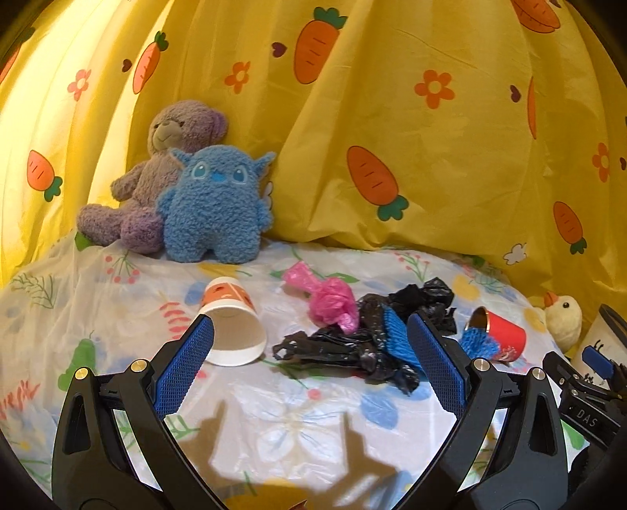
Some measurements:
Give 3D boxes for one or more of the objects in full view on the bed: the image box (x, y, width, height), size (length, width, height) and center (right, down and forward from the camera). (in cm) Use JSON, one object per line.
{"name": "black plastic bag", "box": [273, 294, 146, 100], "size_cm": [13.2, 12.1, 4.5], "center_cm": [2.9, 9.0, 22.8]}

